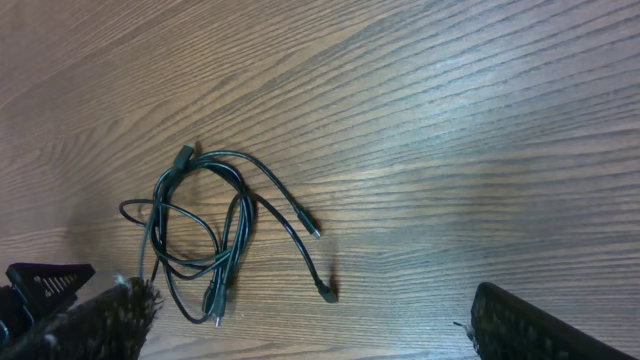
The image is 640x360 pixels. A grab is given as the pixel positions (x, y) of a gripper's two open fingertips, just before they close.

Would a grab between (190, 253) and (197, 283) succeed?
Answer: Yes

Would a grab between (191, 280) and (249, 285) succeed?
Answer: No

